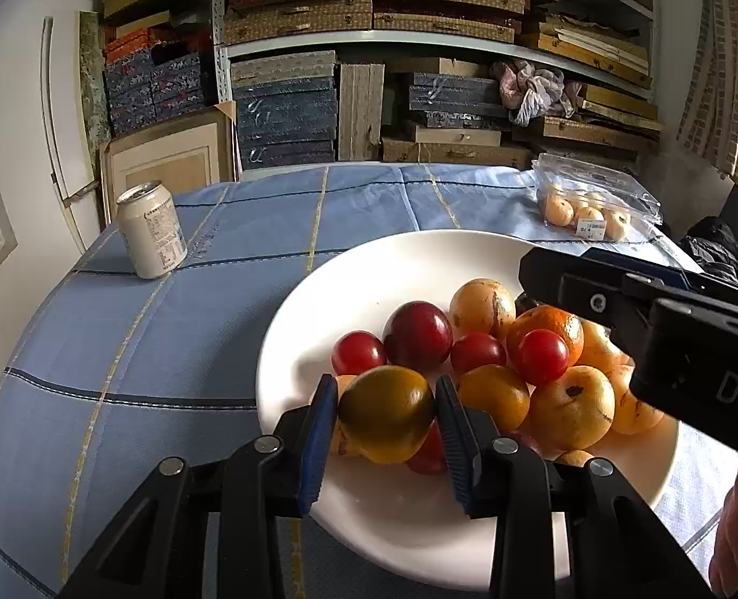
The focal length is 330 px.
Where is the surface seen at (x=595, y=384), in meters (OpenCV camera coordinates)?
(0.108, 0.041, 0.126)

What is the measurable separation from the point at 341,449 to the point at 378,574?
0.07 m

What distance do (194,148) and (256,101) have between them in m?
0.28

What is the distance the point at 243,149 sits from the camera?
1123 millimetres

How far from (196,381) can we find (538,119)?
1.30 m

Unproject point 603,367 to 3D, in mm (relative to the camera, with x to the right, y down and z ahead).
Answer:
(139, 41, 156)

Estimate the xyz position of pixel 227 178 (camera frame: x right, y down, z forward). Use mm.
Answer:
(-525, -443, 1068)

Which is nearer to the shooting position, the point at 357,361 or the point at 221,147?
the point at 357,361

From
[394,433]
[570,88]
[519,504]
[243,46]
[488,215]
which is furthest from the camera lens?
[570,88]

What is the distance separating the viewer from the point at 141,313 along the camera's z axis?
24.7 centimetres

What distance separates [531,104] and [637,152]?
0.70 metres

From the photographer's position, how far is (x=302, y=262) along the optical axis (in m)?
0.30

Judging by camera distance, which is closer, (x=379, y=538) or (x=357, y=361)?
(x=379, y=538)

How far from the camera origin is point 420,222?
1.178 ft

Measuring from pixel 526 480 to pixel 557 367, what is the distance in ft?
0.30

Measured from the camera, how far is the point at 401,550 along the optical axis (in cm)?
9.7

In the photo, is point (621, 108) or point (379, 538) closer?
point (379, 538)

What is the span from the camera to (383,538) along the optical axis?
0.10 meters

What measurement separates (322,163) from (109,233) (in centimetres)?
95.7

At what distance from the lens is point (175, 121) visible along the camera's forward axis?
95.0cm

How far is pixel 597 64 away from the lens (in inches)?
32.17

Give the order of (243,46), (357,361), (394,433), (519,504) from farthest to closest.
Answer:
(243,46), (357,361), (394,433), (519,504)

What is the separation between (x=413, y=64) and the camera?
1.01 metres
